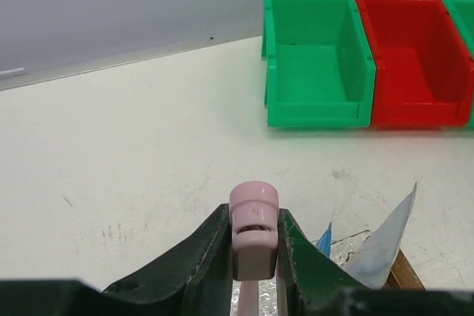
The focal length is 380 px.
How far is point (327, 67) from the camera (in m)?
0.524
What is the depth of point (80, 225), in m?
0.381
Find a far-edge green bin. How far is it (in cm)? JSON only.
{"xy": [321, 69], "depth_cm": 52.2}
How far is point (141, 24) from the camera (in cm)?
52.2
